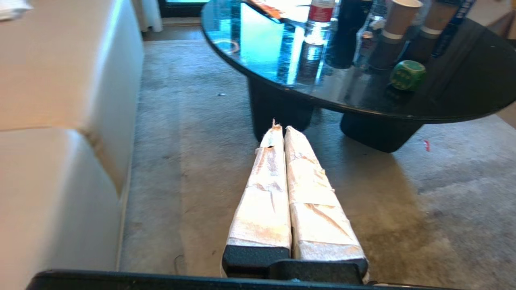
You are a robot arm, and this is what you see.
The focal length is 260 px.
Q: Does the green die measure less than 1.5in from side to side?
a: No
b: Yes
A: a: No
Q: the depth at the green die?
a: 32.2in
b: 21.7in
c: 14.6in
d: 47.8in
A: b: 21.7in
